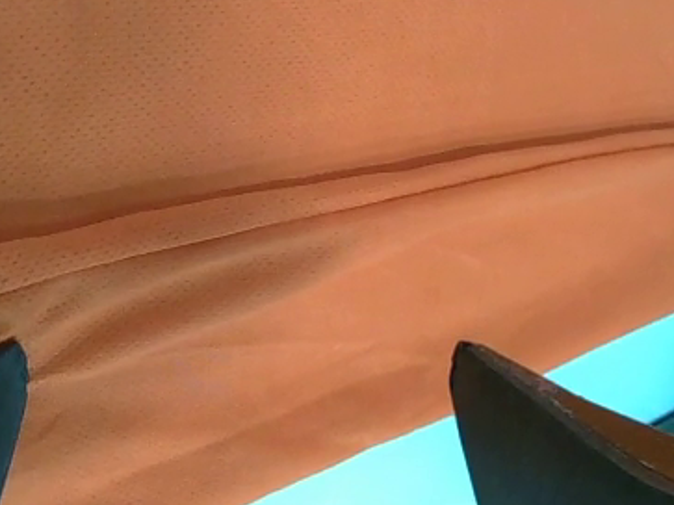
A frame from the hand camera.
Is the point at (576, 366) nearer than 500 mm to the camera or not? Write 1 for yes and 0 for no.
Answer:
1
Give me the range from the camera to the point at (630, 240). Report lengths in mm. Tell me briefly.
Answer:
The point at (630, 240) is at a depth of 273 mm.
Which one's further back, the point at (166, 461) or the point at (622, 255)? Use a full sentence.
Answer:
Between the point at (166, 461) and the point at (622, 255), the one lying at greater depth is the point at (622, 255).
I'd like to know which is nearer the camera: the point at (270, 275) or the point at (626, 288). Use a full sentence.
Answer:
Of the point at (270, 275) and the point at (626, 288), the lower depth value goes to the point at (270, 275).
